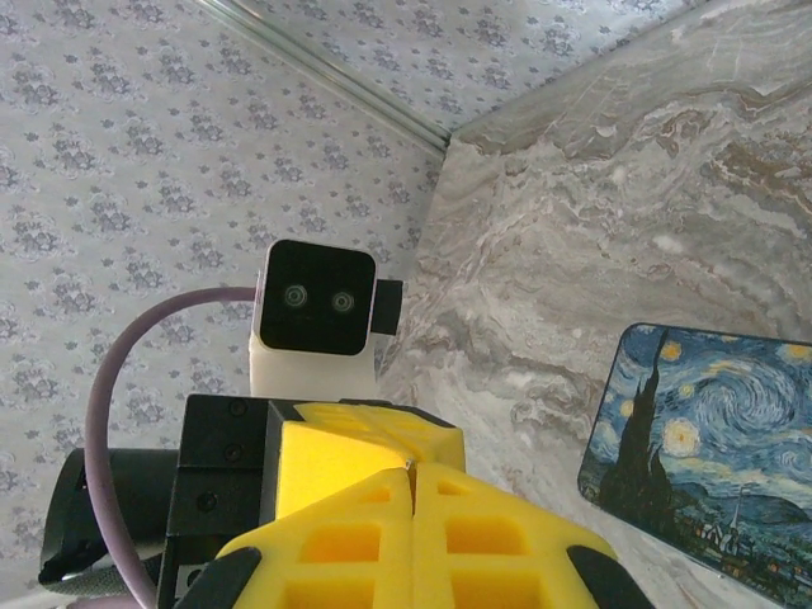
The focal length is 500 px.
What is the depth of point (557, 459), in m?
0.451
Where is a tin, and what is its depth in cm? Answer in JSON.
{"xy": [706, 445], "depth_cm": 28.2}
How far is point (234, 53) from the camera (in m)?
0.744
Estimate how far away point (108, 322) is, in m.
0.655
